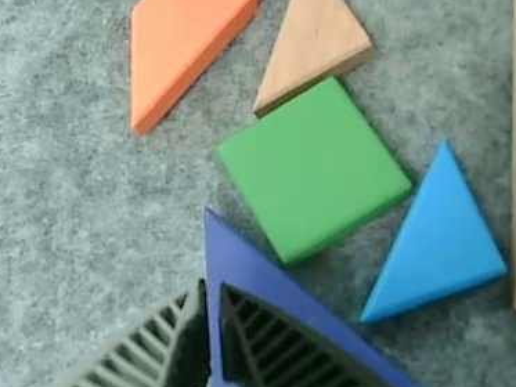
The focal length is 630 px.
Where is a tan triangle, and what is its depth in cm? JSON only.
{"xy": [311, 35], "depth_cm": 16.2}
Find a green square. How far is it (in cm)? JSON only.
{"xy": [311, 172], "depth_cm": 14.8}
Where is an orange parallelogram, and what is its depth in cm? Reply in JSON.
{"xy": [192, 10], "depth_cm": 17.0}
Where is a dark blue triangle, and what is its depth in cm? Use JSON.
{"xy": [264, 279], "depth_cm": 13.9}
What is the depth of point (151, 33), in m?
0.172
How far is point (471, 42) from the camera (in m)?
0.164
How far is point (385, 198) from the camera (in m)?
0.145
